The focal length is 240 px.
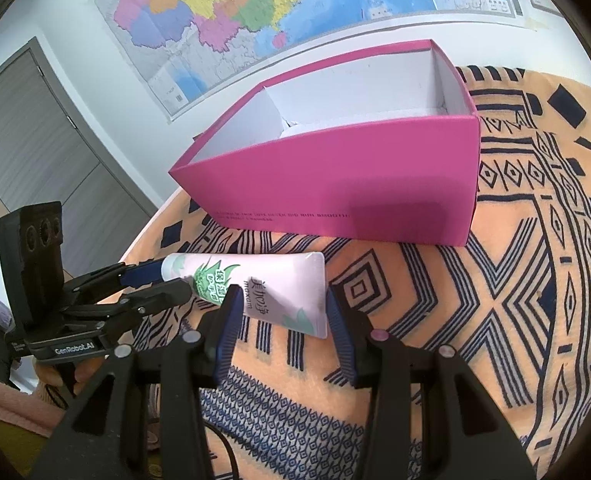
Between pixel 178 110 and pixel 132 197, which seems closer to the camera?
pixel 178 110

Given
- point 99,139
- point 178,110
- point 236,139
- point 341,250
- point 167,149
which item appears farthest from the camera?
point 99,139

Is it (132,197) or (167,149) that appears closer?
(167,149)

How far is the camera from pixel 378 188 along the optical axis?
0.464 ft

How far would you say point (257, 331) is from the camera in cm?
18.2

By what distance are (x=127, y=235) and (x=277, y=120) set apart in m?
1.25

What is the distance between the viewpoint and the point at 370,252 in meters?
0.18

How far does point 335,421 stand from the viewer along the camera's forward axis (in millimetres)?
112

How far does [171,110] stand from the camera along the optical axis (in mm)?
583

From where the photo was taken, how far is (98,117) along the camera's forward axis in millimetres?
830

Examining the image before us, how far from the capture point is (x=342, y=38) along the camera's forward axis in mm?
265

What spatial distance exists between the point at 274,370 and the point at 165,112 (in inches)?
31.11

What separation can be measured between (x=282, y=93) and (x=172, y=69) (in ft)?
1.23

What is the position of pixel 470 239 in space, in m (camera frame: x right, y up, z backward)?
(0.135, -0.001, -0.146)

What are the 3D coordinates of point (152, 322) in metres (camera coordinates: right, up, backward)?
(-0.175, -0.104, -0.240)

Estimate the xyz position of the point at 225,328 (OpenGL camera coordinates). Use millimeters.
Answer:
(-26, -33, -82)

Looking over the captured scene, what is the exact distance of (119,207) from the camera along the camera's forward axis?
3.589ft

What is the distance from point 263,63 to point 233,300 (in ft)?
1.47

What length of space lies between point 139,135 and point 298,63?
841 mm

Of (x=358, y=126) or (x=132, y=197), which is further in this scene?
(x=132, y=197)

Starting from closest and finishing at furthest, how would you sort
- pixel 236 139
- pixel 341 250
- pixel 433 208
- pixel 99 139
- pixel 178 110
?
pixel 433 208 → pixel 341 250 → pixel 236 139 → pixel 178 110 → pixel 99 139

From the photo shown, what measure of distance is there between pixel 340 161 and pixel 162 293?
0.14m

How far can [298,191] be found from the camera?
0.18 meters
